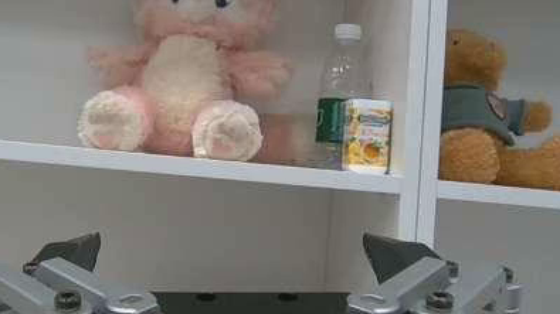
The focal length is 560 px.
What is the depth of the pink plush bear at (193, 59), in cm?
69.7
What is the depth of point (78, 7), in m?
0.795
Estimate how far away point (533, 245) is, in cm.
82.3
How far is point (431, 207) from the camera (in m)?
0.567
